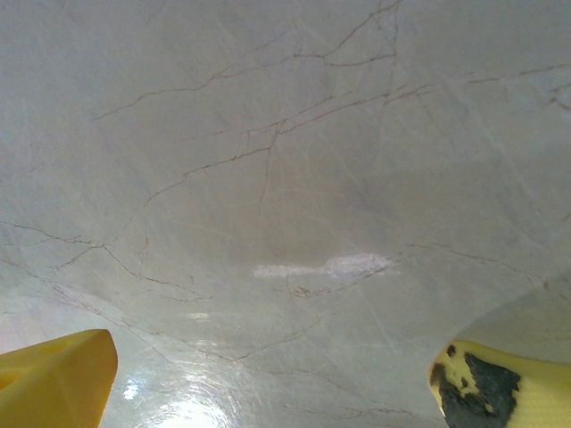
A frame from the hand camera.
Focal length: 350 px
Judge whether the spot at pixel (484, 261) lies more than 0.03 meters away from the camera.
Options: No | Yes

Yes

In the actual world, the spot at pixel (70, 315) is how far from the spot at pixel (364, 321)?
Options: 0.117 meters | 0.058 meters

0.117 meters

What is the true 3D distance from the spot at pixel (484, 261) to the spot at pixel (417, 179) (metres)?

0.019 meters

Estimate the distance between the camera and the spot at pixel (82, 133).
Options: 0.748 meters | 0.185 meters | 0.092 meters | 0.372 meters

0.092 meters

